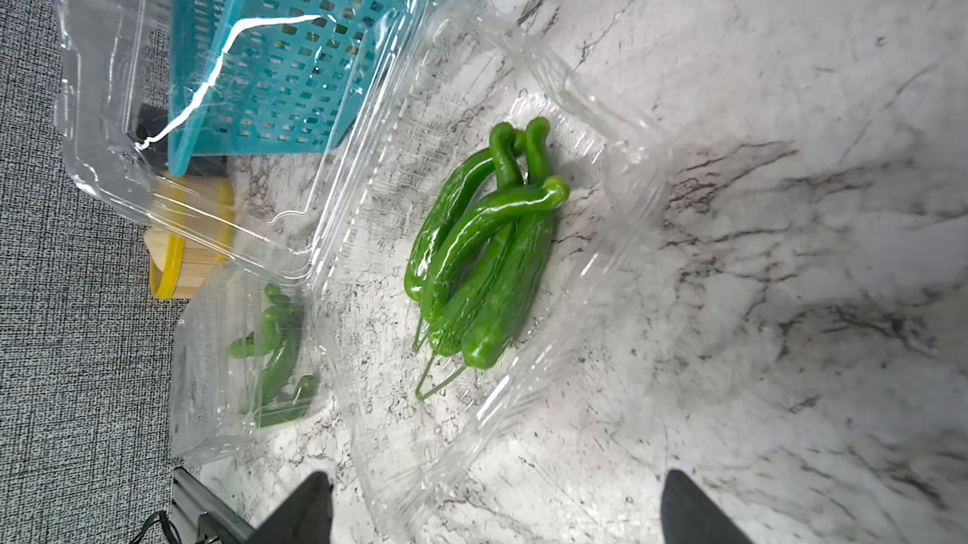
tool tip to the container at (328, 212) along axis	27.7 cm
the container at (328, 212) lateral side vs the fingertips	Left
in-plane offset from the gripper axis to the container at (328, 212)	14.7 cm left, 3.8 cm down
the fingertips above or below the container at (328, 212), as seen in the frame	Below
